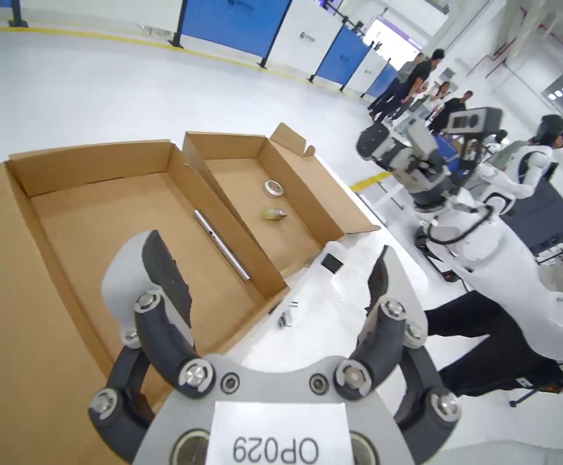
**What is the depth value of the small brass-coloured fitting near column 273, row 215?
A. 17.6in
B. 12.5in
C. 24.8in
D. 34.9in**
A

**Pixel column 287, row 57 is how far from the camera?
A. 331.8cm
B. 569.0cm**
A

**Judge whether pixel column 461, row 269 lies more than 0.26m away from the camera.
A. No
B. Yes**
B

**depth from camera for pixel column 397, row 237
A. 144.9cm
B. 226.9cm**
B

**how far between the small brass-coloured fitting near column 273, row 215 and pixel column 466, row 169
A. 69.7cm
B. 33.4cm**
B

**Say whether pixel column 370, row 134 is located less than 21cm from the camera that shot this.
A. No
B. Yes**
A

